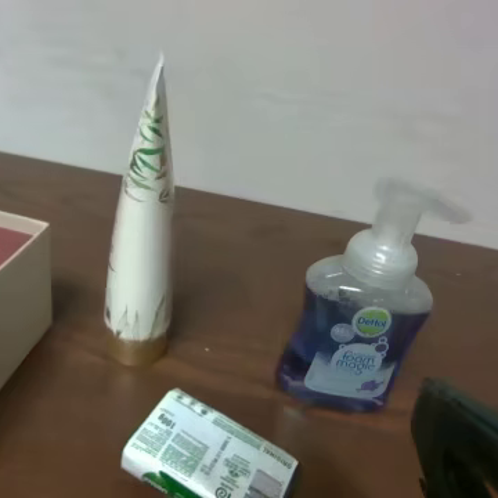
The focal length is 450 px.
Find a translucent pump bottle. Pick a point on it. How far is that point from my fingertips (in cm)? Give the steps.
Where the fingertips would meet: pixel (189, 412), depth ≈ 9.5 cm
Translucent pump bottle: pixel (368, 298), depth ≈ 26.7 cm
Forward = object depth − fingertip depth = 26.7 − 9.5 = 17.2 cm
Right of the fingertips ≈ 10.6 cm
Down from the fingertips ≈ -0.4 cm
Distance = √(forward² + right² + down²) = √(17.2² + 10.6² + (-0.4)²) = 20.2 cm
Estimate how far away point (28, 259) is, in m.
0.29
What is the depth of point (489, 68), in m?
0.48
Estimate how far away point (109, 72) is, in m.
0.56
